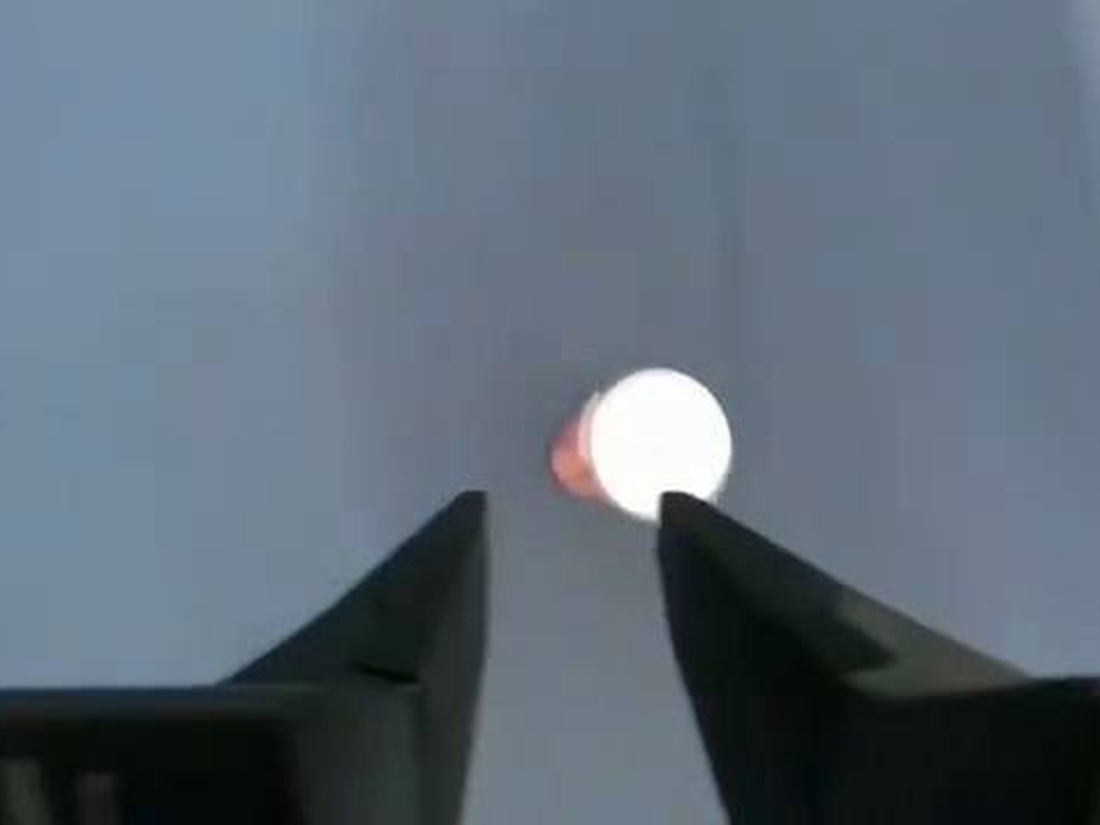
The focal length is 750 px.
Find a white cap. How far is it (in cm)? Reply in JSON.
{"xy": [652, 444], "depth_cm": 13.3}
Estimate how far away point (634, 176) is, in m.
0.206
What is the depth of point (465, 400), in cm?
19.3
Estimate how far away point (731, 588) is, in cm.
8.0
